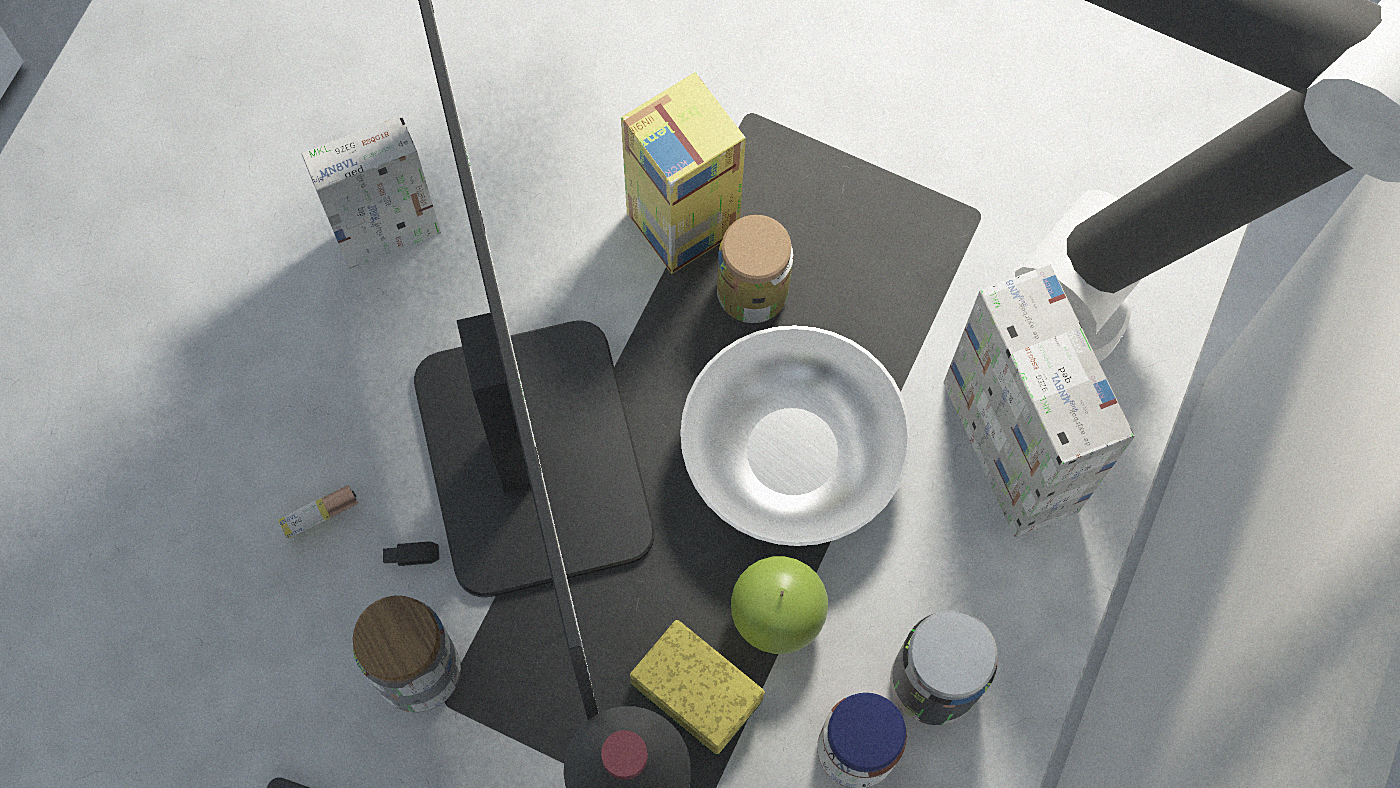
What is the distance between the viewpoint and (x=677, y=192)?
1.572 meters

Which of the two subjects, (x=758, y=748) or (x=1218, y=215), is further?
(x=758, y=748)

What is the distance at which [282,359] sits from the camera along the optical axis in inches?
66.94

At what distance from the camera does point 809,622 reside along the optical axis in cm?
156.9

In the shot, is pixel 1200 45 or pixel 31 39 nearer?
pixel 1200 45

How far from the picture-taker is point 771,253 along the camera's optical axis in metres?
1.623

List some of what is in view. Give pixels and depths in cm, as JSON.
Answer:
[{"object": "bowl", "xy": [795, 435], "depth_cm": 167.8}, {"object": "monitor", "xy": [562, 429], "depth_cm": 167.2}]

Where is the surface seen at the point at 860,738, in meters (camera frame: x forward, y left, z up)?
(1.505, -0.123, -0.263)

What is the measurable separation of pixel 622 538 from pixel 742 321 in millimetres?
220

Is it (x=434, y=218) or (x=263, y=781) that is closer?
(x=263, y=781)

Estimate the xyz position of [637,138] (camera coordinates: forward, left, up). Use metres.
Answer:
(1.561, 0.050, 0.203)

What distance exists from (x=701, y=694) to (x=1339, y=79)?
2.354ft

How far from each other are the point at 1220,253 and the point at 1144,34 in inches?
8.79

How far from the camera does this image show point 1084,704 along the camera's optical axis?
255.8cm

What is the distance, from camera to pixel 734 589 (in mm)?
1594

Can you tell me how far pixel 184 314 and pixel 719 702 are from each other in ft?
1.899

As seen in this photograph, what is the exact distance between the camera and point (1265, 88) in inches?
70.56

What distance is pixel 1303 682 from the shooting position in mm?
1434
